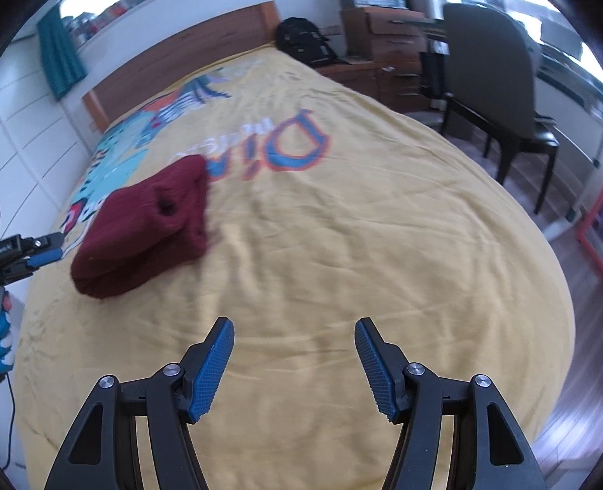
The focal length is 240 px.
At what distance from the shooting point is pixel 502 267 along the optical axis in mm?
201

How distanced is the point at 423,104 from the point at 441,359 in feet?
6.304

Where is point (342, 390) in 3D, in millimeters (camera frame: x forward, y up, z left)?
(178, -125, -37)

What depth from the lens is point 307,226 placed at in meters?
0.284

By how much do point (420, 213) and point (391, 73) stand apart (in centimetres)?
153.0

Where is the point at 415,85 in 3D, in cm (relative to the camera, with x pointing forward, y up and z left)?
(129.8, 114.4, -81.1)

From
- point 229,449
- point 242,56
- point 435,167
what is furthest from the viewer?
point 242,56

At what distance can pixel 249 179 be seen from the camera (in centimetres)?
36.9

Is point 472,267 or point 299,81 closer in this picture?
point 472,267

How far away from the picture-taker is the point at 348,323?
212 mm

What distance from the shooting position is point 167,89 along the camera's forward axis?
1156 millimetres

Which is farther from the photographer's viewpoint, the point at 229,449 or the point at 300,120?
the point at 300,120

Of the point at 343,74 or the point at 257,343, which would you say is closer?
the point at 257,343

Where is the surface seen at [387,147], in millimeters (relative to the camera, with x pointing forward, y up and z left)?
(367, 167, -146)

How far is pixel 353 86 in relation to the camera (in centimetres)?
130.5

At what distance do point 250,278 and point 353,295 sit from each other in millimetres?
112

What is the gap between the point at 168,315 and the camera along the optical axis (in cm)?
24.8

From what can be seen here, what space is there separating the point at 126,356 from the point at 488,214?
0.511 meters

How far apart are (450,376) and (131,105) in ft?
6.761

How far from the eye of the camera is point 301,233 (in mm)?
280

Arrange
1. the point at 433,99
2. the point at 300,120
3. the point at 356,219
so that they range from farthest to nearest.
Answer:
the point at 433,99 → the point at 300,120 → the point at 356,219

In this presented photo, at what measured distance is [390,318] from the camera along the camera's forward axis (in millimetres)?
205

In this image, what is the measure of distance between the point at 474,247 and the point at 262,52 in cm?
152.2
